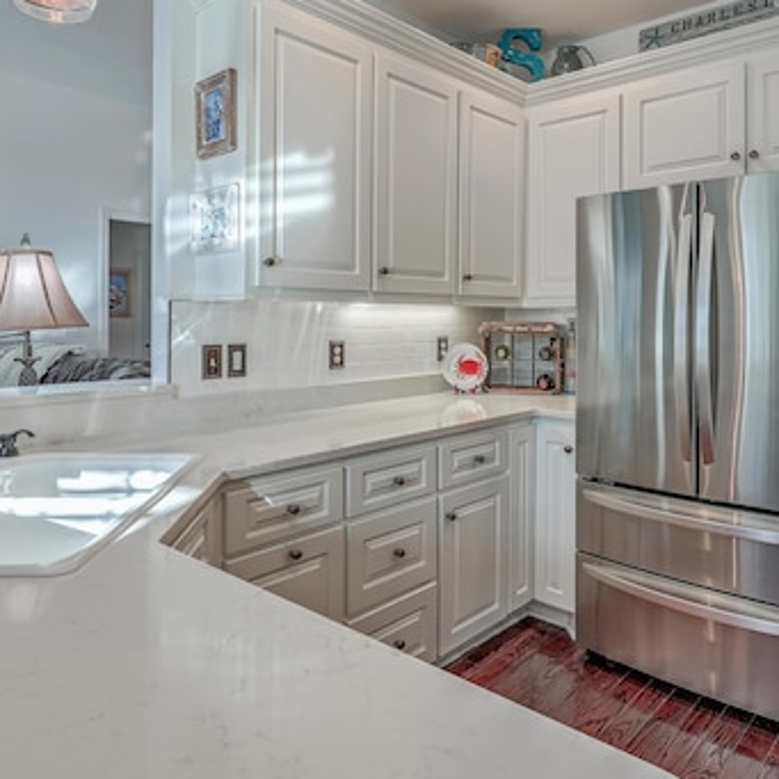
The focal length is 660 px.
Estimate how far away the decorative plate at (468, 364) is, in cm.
306.6
